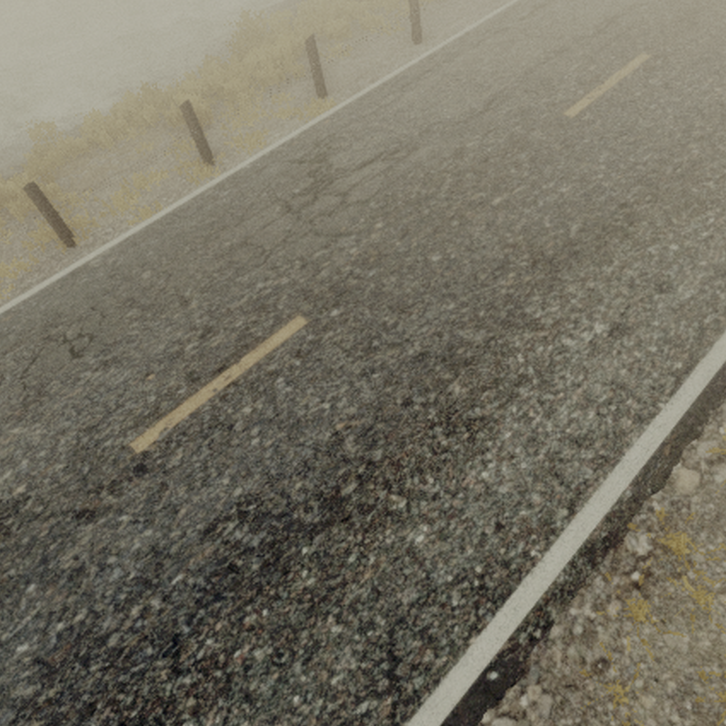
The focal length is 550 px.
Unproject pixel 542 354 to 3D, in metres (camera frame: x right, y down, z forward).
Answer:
(1.82, -0.08, 5.44)

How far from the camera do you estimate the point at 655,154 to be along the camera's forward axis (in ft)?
23.4

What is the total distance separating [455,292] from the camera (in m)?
6.14

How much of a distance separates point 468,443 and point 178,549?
2714mm

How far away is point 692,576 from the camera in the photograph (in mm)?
4093

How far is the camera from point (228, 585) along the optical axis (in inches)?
177

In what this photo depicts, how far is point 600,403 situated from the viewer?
197 inches

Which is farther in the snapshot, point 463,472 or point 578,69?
point 578,69

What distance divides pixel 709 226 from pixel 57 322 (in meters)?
8.00

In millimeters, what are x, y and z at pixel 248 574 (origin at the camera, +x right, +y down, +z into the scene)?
(-936, 1758, 4522)

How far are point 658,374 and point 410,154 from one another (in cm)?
488

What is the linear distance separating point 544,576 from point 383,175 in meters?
5.85

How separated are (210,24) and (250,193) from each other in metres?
9.21

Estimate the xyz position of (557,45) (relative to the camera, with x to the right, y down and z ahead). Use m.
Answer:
(3.43, -5.55, 9.59)

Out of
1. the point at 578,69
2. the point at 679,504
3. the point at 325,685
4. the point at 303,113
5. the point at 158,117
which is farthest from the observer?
the point at 158,117

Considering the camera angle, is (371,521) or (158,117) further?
(158,117)

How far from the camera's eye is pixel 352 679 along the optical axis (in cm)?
393

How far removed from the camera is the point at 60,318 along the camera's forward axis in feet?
23.5

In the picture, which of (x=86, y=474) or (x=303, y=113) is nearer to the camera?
(x=86, y=474)

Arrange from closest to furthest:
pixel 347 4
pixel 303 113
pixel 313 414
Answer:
pixel 313 414 → pixel 303 113 → pixel 347 4

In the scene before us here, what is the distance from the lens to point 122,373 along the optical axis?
6.26m

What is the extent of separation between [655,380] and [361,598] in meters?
3.38

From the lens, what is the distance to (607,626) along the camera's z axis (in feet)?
13.1
